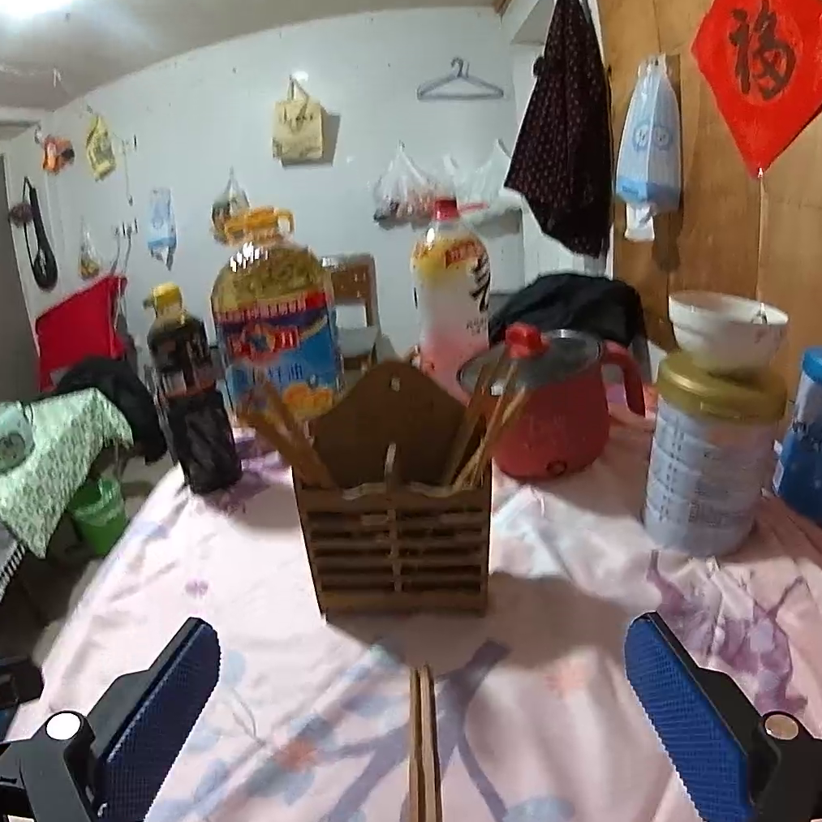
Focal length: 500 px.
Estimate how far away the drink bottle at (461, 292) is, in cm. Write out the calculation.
True span ≈ 9.3 cm
Endpoints: (417, 297), (489, 290)
Span in pixels = √((489 − 417)² + (297 − 290)²) = 72 px
Distance from the camera = focal length × true span ÷ span in pixels = 500 × 9.3 ÷ 72 = 64.6 cm
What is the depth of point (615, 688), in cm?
32.6
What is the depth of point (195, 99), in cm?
187.2
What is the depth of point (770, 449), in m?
0.377
